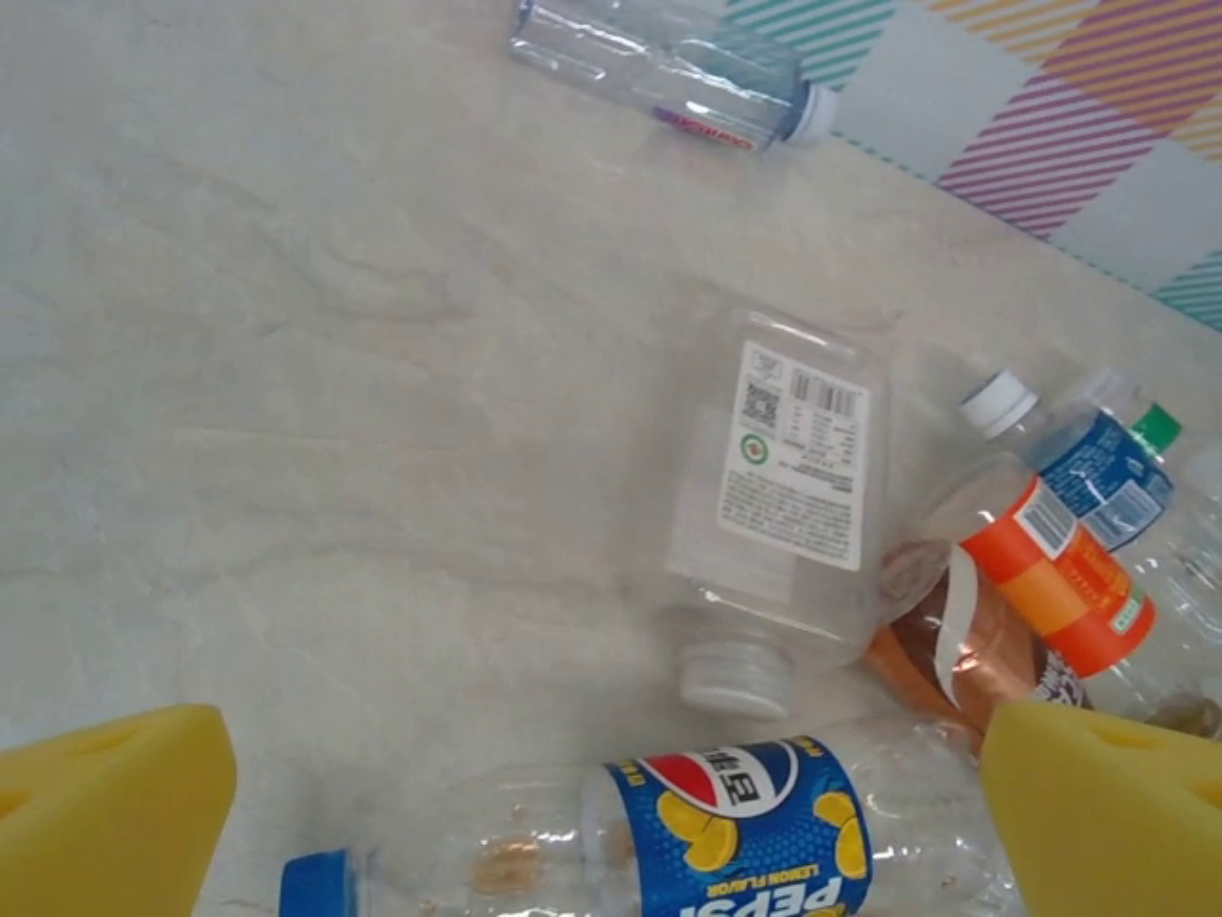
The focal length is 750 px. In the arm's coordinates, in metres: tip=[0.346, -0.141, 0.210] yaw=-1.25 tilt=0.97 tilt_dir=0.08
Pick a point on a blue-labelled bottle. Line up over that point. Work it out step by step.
Blue-labelled bottle: at (737, 830)
Spot straight below the gripper: (428, 804)
Error right in the image ≈ 0.085 m
Error up in the image ≈ -0.008 m
Image right, in the arm's axes = (cos(yaw), sin(yaw)) = (cos(-1.25), sin(-1.25)) = (0.315, -0.949)
Image up, in the arm's axes = (-sin(yaw), cos(yaw)) = (0.949, 0.315)
Move = error right × image right + error up × image up = 0.085 × (0.315, -0.949) + (-0.008) × (0.949, 0.315) = (0.019, -0.083) m
Target = tip + move = (0.346, -0.141) + (0.019, -0.083) = (0.365, -0.224) m
Distance to move = √(0.019² + (-0.083)²) = 0.085 m
Lined up to begin with (within 0.02 m)? 0.085 ≥ 0.02, so no
